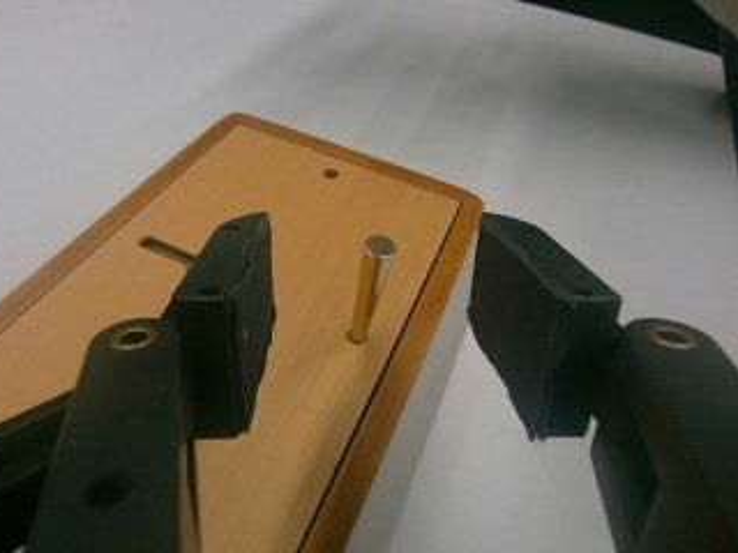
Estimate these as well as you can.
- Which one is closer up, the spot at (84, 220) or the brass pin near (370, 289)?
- the brass pin near (370, 289)
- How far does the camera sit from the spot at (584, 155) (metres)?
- around 0.279 m
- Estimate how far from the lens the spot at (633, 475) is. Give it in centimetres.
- around 7.4 cm
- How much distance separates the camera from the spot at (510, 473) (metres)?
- around 0.154 m
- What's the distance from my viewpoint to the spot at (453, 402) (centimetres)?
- around 16.7 cm
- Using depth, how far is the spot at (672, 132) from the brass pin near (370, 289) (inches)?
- around 10.1 in
